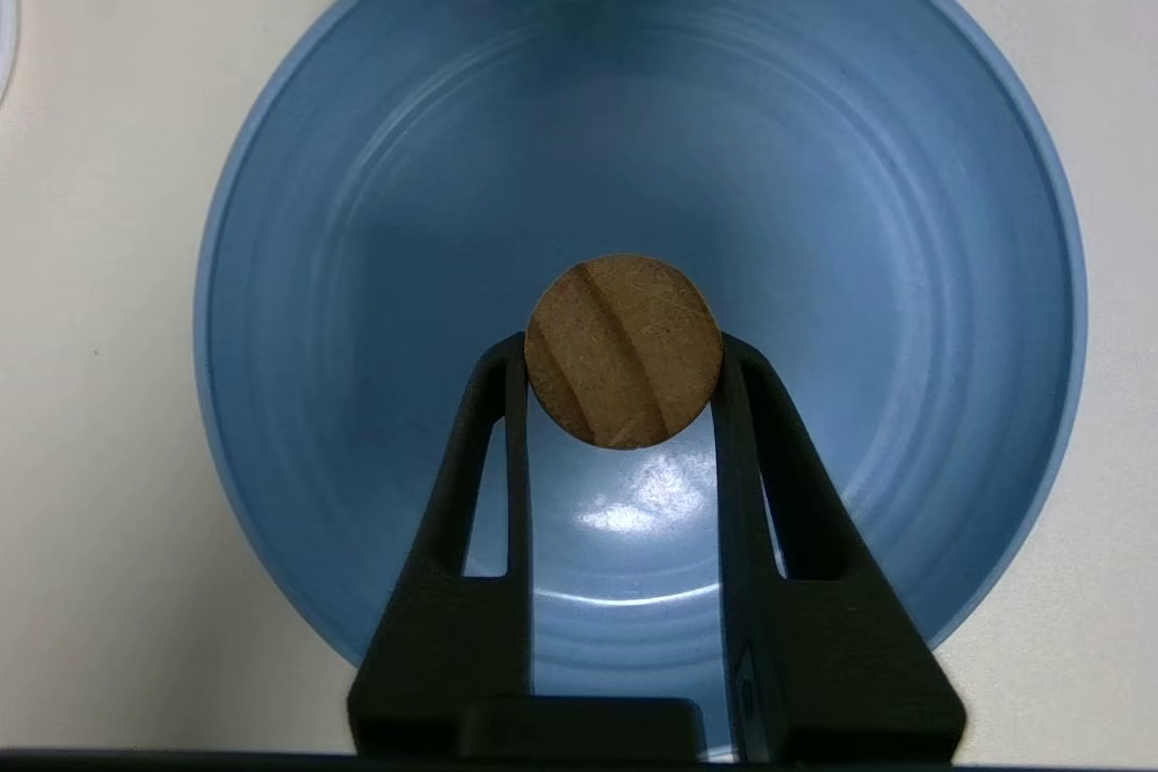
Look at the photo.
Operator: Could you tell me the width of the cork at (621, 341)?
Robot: about 3.2 centimeters
